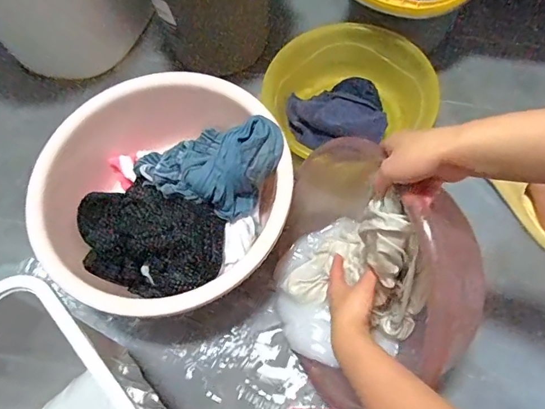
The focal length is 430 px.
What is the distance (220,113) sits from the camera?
37.44 inches

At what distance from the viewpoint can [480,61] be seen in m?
0.86

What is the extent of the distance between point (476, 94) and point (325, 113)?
333mm

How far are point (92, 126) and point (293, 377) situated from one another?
620 millimetres

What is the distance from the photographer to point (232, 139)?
2.124ft

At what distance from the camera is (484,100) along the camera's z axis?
862 mm

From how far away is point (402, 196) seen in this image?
1.447 ft

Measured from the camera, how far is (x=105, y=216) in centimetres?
68.6

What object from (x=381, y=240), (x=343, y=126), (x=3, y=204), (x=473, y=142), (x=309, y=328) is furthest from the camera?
(x=3, y=204)

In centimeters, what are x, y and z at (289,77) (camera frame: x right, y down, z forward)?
(3.4, -25.3, 86.5)

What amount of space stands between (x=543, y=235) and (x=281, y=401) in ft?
1.65

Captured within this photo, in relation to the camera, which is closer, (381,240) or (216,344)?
(381,240)

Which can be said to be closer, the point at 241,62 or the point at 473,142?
the point at 473,142

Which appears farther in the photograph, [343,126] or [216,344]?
[343,126]

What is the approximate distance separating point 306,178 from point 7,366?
0.51 metres

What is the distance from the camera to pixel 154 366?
2.219 feet

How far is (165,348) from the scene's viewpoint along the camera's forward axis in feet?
2.27

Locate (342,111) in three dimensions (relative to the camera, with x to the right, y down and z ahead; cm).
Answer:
(12.5, -16.6, 77.2)

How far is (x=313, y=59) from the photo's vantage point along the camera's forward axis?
851 millimetres

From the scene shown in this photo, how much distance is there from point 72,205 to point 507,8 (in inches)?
35.34

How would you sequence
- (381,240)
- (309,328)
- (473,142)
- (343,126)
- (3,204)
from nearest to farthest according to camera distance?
(473,142) → (381,240) → (309,328) → (343,126) → (3,204)

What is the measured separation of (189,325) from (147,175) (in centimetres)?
25.3

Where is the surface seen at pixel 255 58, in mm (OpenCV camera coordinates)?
(-37, -318, 944)
